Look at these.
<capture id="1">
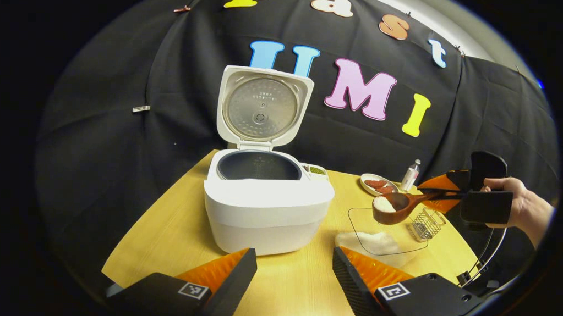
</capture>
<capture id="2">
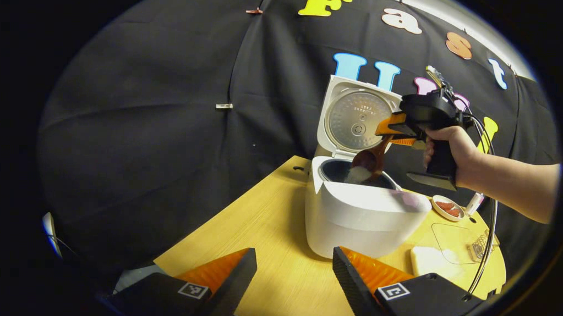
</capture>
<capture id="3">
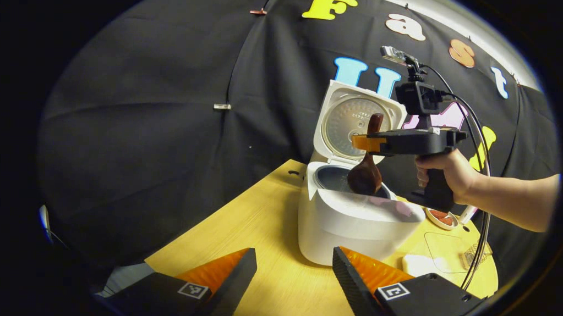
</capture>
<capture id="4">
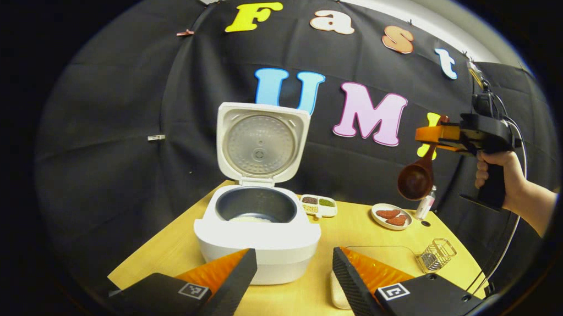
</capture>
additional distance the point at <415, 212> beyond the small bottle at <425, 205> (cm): 10.3
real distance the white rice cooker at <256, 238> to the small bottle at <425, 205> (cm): 80.1
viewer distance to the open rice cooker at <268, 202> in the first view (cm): 25.8
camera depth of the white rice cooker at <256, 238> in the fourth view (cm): 25.8
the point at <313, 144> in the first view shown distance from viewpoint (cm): 89.8
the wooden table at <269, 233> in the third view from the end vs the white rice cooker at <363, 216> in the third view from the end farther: wooden table
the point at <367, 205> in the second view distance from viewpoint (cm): 23.9
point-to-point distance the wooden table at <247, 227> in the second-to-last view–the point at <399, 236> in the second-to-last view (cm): 34.6
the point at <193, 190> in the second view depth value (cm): 85.3
